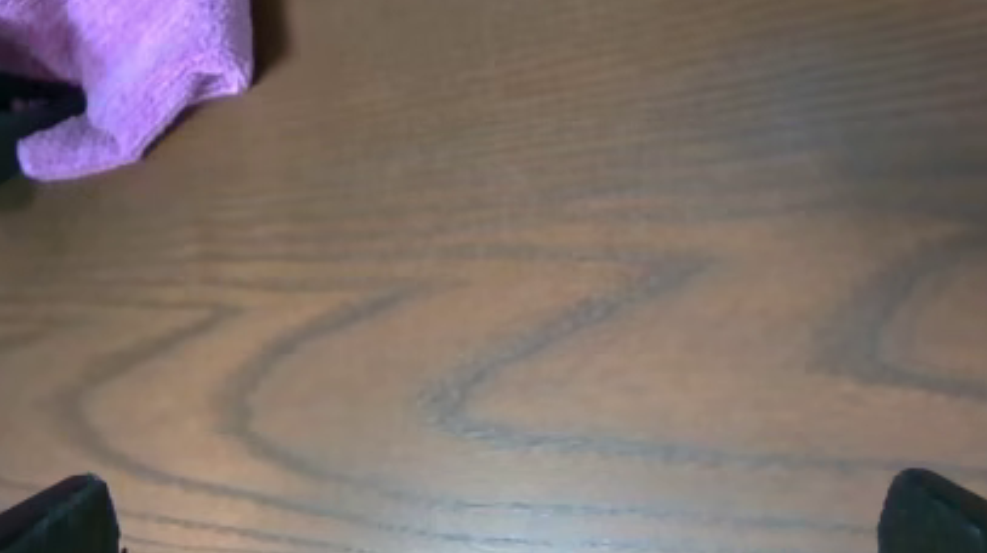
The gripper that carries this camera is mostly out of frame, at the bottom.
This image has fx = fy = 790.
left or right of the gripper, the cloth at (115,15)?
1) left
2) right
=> 1) left
